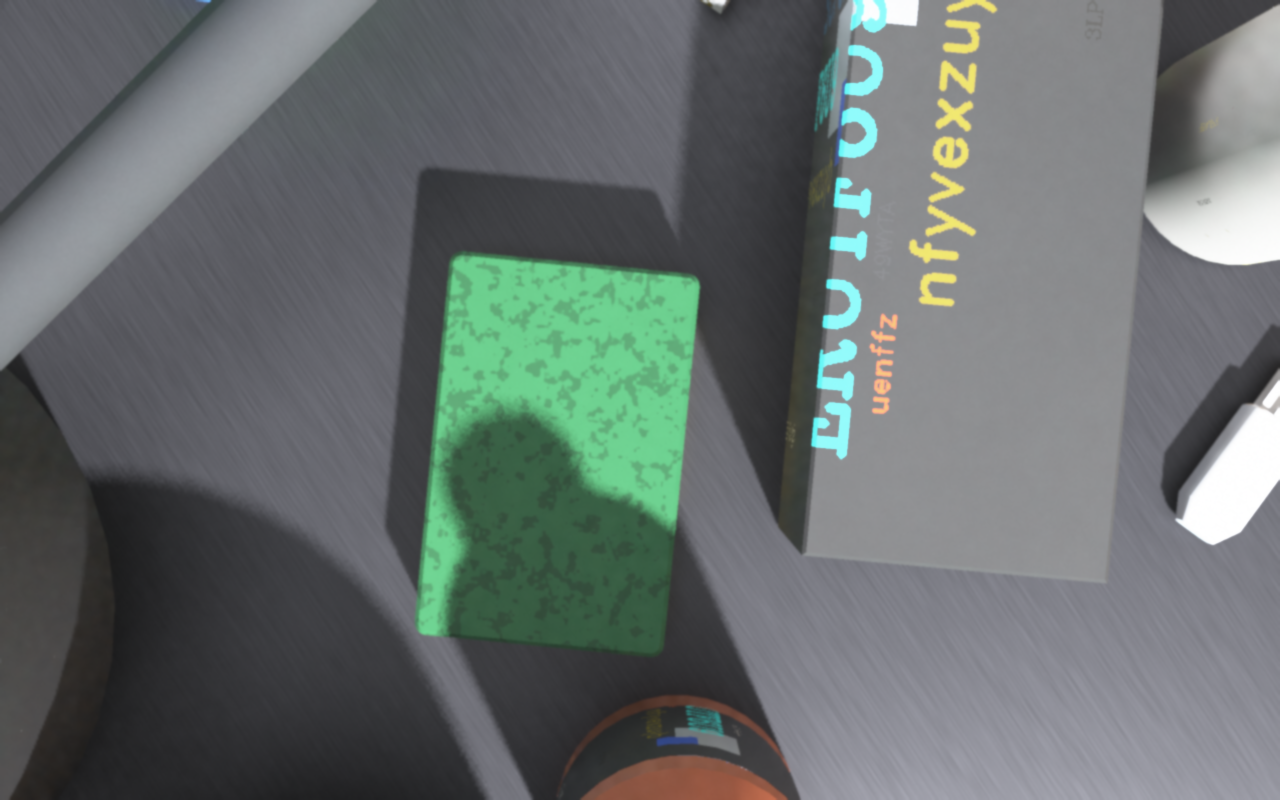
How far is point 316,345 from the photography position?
484 millimetres

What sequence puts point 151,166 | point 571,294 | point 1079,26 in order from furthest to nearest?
point 571,294
point 1079,26
point 151,166

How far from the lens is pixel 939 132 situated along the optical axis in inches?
16.19

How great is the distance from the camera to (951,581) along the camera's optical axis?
1.593ft

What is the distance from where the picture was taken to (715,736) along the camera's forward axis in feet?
1.433

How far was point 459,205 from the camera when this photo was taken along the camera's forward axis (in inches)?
19.05

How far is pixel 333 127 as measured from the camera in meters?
0.483

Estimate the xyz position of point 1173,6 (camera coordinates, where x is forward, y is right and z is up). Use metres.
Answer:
(0.483, 0.130, 0.096)

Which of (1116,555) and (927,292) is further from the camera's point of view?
(1116,555)

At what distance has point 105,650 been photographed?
479 millimetres

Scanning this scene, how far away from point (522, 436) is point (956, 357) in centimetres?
10.5

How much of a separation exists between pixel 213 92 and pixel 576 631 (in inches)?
6.13

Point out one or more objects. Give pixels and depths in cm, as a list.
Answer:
- sponge [556, 454]: 45.9 cm

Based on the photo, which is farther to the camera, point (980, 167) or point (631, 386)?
point (631, 386)

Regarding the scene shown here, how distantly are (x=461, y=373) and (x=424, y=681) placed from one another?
81 mm

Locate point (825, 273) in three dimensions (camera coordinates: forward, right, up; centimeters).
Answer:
(41.9, 3.9, 2.7)

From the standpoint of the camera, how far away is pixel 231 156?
0.484 metres

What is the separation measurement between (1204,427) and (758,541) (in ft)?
0.368
